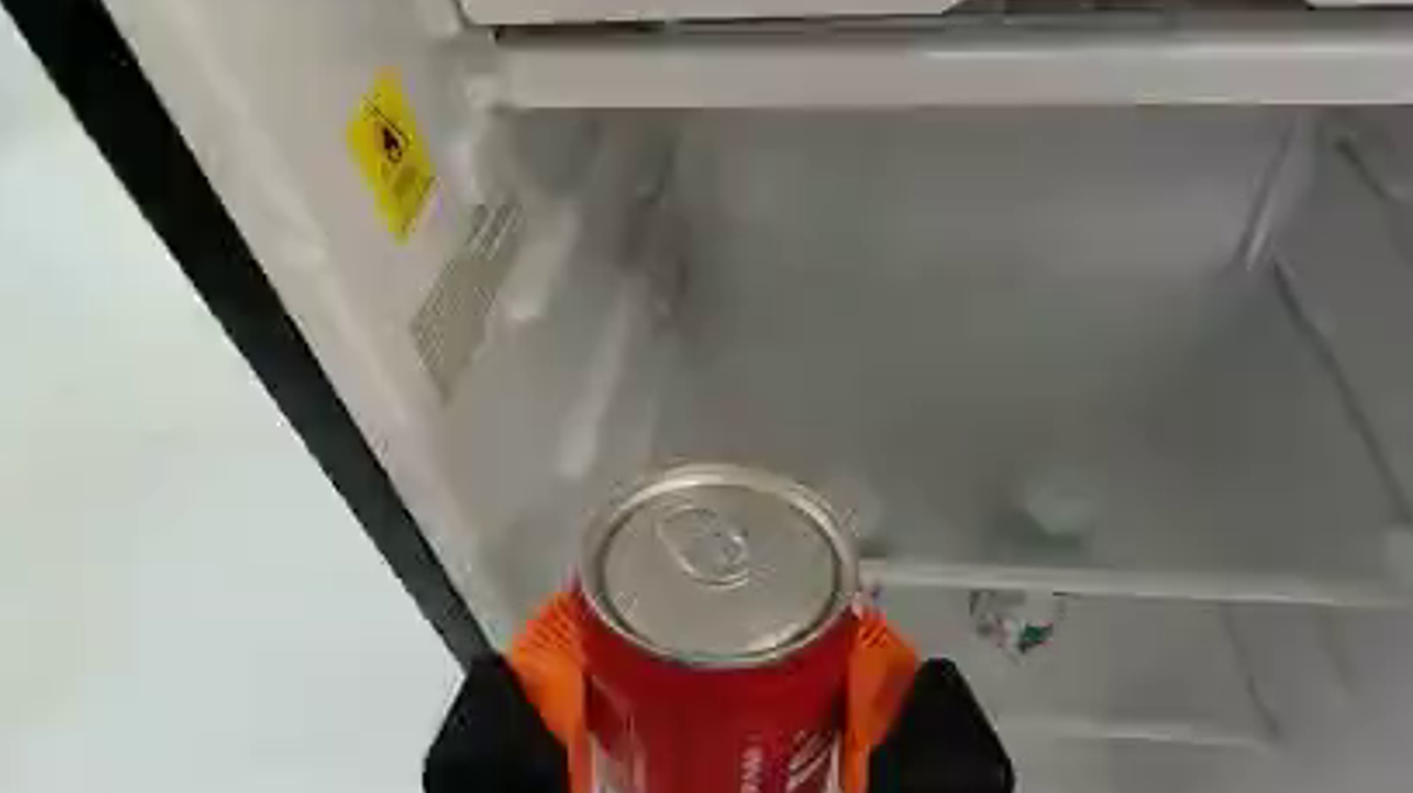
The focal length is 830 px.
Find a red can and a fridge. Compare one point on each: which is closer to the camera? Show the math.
Red can: at (729, 791), depth ≈ 14.1 cm
Fridge: at (1373, 57), depth ≈ 20.3 cm
Compare the depths: 14.1 < 20.3
Closer to the camera: red can
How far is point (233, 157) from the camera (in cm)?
16.2
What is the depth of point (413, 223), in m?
0.218
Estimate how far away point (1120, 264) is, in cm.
54.6
